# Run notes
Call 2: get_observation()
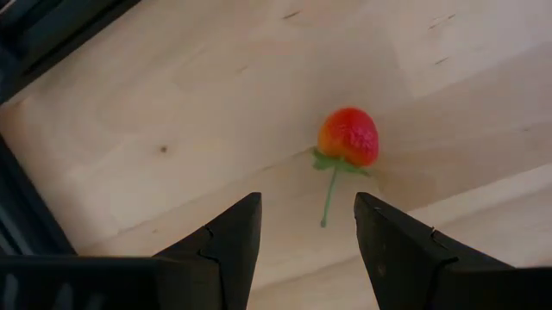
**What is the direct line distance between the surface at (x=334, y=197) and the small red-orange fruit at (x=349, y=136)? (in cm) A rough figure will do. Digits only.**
4

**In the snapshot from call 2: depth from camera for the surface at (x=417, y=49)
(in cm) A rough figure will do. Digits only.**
12

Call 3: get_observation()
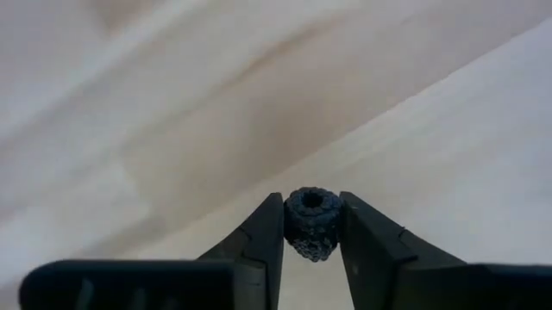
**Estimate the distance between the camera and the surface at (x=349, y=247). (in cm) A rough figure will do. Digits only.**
7

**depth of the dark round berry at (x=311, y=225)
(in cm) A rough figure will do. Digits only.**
9

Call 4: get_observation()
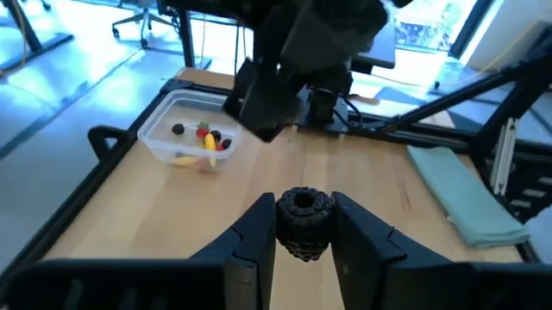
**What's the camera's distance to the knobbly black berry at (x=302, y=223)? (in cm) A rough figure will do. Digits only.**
10

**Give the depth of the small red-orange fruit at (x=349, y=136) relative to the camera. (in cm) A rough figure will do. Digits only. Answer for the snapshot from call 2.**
12

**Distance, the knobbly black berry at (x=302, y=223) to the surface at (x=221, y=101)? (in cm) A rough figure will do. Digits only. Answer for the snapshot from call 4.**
54

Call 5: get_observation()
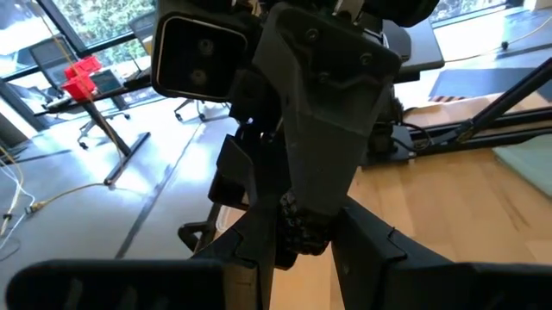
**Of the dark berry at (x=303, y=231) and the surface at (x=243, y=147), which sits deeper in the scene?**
surface at (x=243, y=147)

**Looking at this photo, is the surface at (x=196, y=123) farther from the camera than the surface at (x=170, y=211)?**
Yep.

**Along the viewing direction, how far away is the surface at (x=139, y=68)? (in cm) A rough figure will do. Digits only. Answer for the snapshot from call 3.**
13

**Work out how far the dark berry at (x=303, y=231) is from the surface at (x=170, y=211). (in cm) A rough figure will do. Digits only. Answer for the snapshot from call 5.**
214

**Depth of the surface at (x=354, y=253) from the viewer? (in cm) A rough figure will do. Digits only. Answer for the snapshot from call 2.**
14

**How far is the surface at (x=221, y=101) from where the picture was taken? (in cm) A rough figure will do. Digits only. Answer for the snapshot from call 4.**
60

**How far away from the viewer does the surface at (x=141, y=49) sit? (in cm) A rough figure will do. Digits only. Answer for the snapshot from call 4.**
267

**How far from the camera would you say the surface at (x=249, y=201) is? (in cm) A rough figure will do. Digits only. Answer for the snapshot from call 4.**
48

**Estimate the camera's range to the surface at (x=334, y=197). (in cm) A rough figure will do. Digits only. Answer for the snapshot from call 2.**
14

